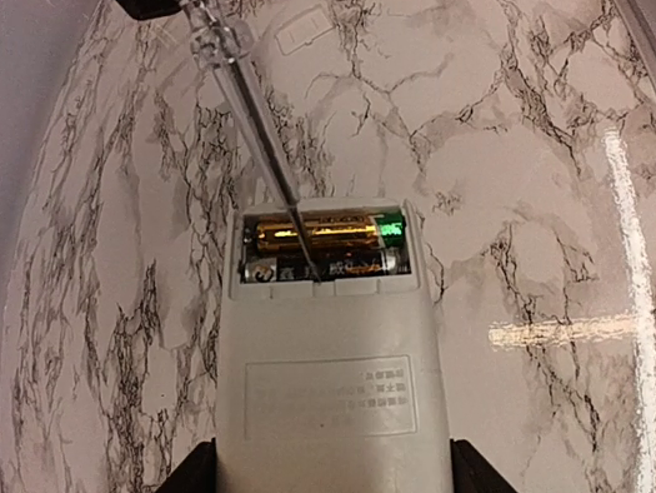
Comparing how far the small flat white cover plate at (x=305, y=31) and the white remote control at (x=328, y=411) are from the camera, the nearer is the white remote control.
